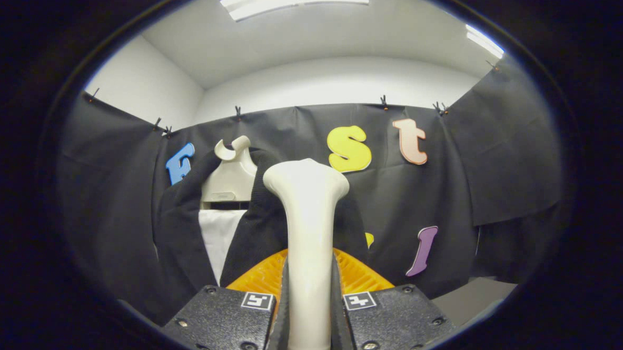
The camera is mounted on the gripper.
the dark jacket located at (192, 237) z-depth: 8in
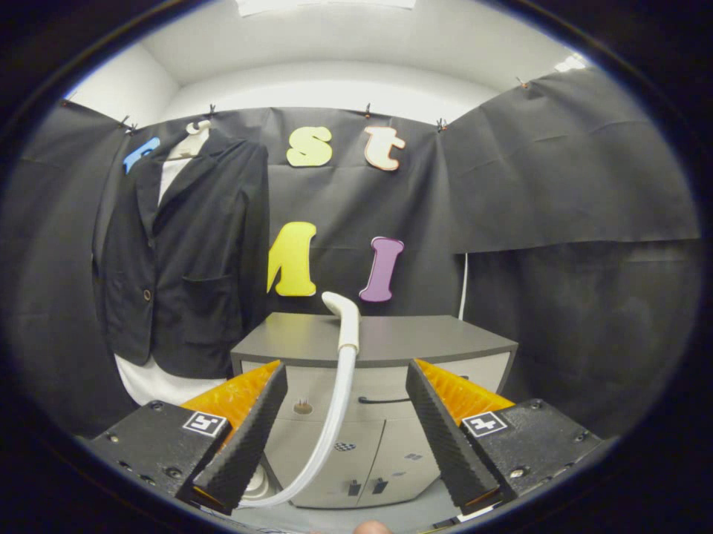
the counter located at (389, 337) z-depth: 18in
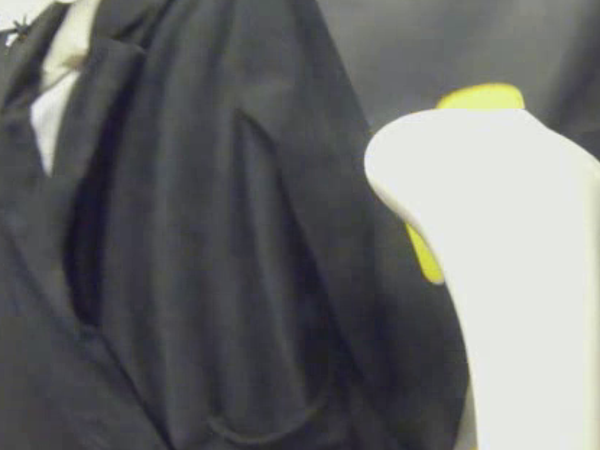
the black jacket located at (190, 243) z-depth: 11in
